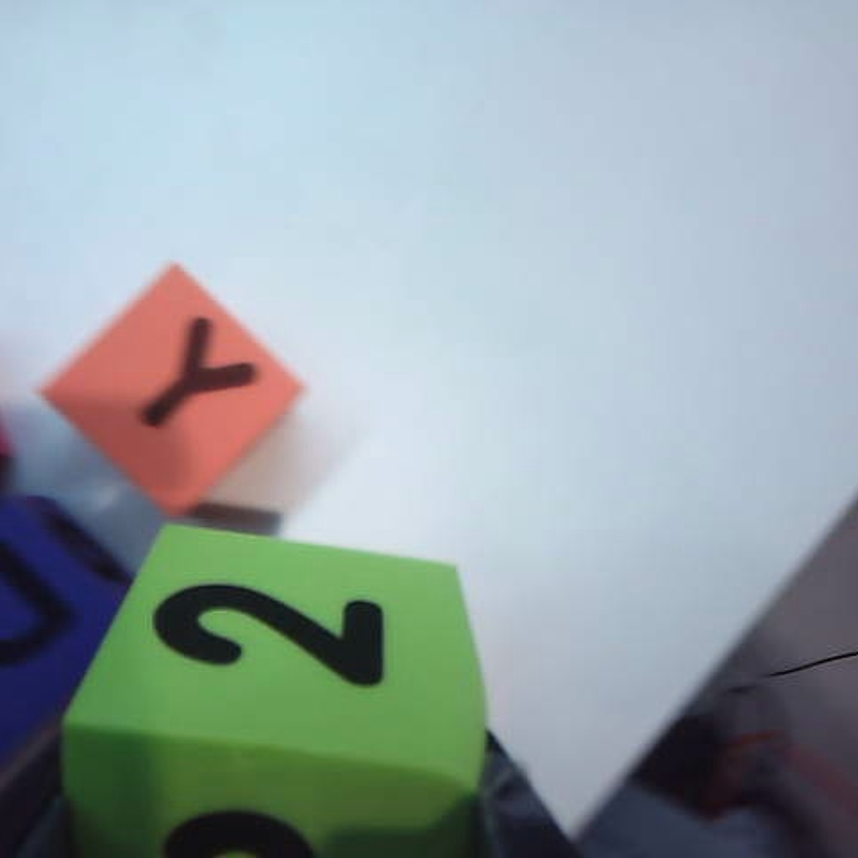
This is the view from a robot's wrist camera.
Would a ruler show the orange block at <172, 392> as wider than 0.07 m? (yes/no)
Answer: no
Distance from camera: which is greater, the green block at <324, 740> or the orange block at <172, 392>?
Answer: orange block
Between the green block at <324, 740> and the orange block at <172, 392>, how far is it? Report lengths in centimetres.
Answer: 14.0
